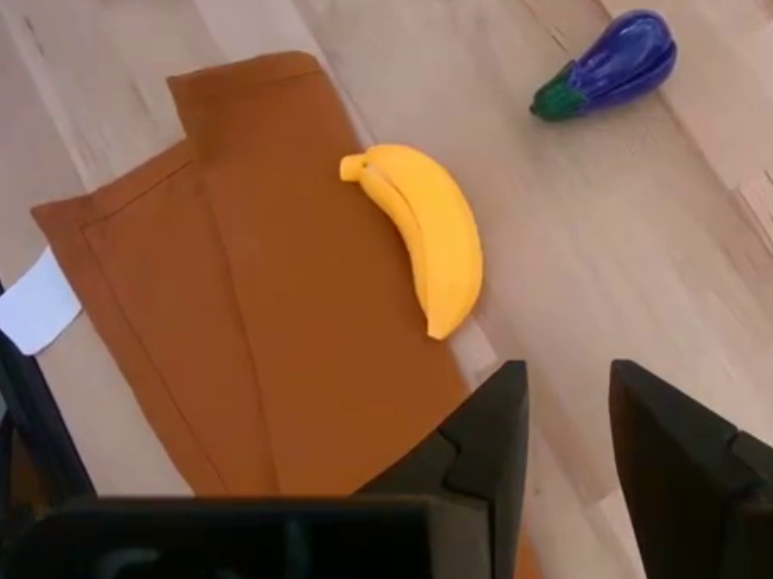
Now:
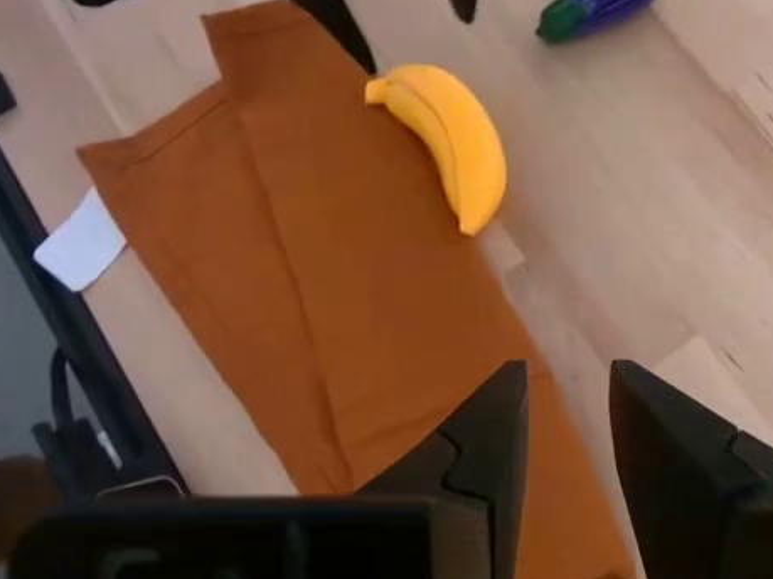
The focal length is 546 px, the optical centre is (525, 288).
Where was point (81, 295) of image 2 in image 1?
[35, 359]
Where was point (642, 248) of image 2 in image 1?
[622, 357]
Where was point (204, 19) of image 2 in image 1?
[169, 79]
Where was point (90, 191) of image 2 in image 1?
[45, 251]
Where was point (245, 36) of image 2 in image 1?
[211, 96]
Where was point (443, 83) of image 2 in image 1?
[422, 168]
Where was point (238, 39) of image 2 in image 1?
[204, 98]
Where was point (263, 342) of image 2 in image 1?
[218, 427]
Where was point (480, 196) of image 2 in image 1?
[452, 296]
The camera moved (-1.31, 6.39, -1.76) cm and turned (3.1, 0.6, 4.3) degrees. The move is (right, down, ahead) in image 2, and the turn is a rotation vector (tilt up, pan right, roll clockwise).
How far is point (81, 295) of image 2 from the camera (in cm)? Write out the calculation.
In image 1: (35, 359)
Lens distortion: small
Corrected for the turn = (35, 359) rotated by (-3.1, -0.6, -4.3) degrees = (27, 428)
Shift in y = 428 - 295 = 133 px
Pixels from centre = 428 - 288 = 140 px
Depth = (focal length * move down - pixels from centre * move ahead) / shift = (546 * 6.39 - 140 * (-1.76)) / 133 = (3488.94 - (-246.4)) / 133 = 3735.34 / 133 = 28.1 cm
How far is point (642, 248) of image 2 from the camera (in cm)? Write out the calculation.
In image 1: (622, 357)
Lens distortion: small
Corrected for the turn = (622, 357) rotated by (-3.1, -0.6, -4.3) degrees = (623, 380)
Shift in y = 380 - 248 = 132 px
Pixels from centre = 380 - 288 = 92 px
Depth = (focal length * move down - pixels from centre * move ahead) / shift = (546 * 6.39 - 92 * (-1.76)) / 132 = (3488.94 - (-161.92)) / 132 = 3650.86 / 132 = 27.7 cm
